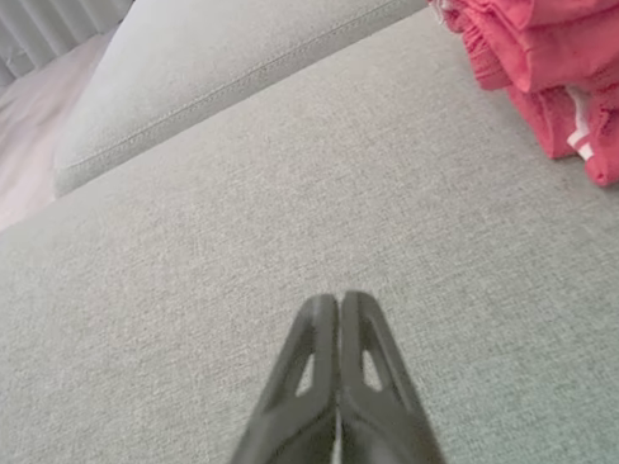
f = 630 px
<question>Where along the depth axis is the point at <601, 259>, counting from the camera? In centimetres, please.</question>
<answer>Seen from the camera, the point at <601, 259> lies at a depth of 19.6 centimetres.</answer>
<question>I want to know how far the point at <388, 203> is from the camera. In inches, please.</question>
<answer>The distance from the camera to the point at <388, 203> is 10.3 inches.</answer>
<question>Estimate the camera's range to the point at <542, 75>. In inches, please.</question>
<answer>The depth of the point at <542, 75> is 8.2 inches.</answer>
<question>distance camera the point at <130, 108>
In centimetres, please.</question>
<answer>Along the camera's viewing axis, the point at <130, 108> is 72.4 centimetres out.</answer>
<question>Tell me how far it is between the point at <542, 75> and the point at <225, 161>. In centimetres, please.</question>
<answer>Measured point to point, the point at <542, 75> and the point at <225, 161> are 20.6 centimetres apart.</answer>
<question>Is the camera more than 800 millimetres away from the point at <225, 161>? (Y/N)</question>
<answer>N</answer>
